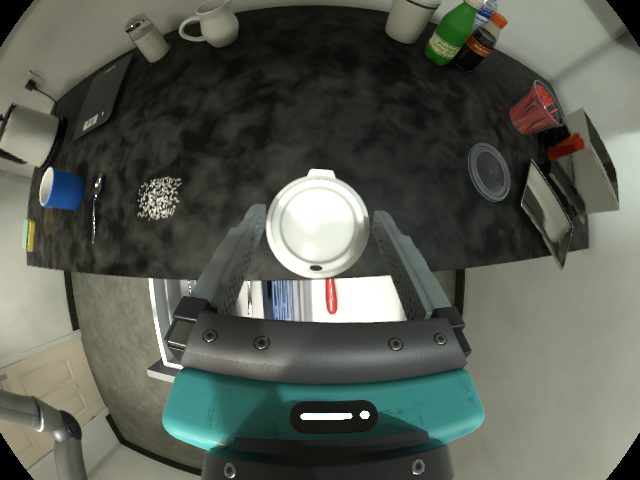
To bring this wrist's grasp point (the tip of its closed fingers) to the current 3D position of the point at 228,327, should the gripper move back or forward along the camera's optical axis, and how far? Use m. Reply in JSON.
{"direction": "back", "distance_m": 0.110}

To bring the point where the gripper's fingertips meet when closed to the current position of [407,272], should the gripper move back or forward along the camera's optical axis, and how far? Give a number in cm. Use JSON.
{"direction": "back", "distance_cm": 6.5}

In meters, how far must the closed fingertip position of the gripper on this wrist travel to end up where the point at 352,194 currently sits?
0.037

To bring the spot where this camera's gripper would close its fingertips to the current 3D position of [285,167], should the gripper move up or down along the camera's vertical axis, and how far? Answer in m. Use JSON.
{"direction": "up", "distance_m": 0.085}

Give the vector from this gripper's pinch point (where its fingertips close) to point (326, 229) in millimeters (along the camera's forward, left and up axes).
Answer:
(18, -5, -9)

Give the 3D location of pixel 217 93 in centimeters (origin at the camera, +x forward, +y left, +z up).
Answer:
(30.3, 17.7, 25.3)

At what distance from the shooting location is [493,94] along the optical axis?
0.327 meters

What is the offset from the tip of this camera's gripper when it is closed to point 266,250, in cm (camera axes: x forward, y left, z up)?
(13.4, 7.3, -3.2)

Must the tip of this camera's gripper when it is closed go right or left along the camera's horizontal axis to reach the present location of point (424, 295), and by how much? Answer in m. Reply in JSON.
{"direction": "right", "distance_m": 0.045}

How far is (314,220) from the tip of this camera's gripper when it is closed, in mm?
18

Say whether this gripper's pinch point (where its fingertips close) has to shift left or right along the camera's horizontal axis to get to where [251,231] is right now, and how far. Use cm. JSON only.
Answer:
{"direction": "left", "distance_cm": 4.0}

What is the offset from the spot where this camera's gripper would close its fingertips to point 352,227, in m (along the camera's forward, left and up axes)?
(0.019, -0.027, -0.007)

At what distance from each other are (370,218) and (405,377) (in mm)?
272

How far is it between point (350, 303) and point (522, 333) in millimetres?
860

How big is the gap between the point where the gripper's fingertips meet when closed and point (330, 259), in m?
0.038

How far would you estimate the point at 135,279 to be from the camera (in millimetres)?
1103

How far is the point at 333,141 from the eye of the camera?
1.011 ft

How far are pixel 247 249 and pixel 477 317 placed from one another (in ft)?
4.225

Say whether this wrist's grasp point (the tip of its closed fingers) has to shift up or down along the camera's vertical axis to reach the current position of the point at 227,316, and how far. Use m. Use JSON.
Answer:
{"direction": "down", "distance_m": 0.040}

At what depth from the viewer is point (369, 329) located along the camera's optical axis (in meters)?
0.061
